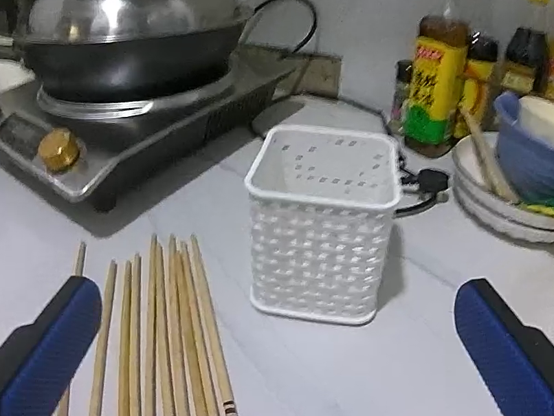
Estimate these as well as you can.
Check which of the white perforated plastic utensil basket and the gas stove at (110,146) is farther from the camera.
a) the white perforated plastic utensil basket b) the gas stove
b)
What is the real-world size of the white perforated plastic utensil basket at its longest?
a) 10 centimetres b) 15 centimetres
b)
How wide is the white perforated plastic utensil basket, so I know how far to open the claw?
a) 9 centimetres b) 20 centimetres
a)
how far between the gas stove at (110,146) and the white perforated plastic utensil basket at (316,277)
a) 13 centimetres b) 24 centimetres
b)
